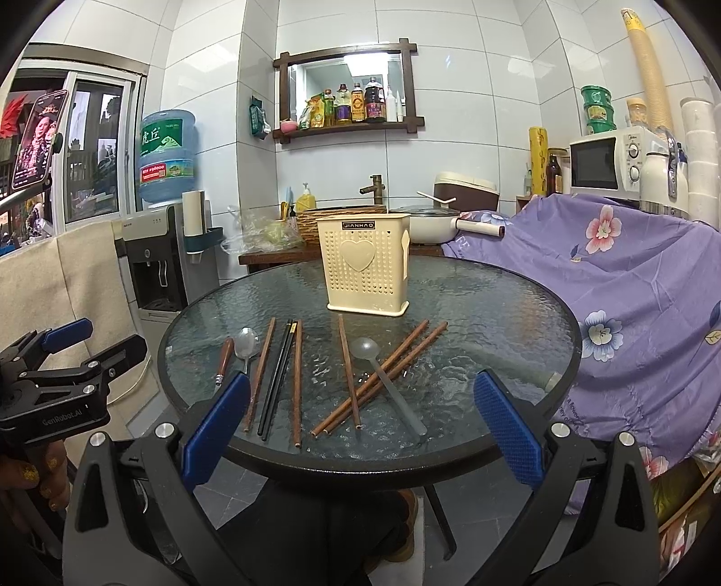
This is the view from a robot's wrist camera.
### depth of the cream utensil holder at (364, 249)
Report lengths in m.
0.419

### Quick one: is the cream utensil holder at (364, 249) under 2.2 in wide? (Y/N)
N.

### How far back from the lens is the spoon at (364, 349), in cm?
32.9

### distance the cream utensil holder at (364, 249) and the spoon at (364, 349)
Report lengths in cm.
16.1

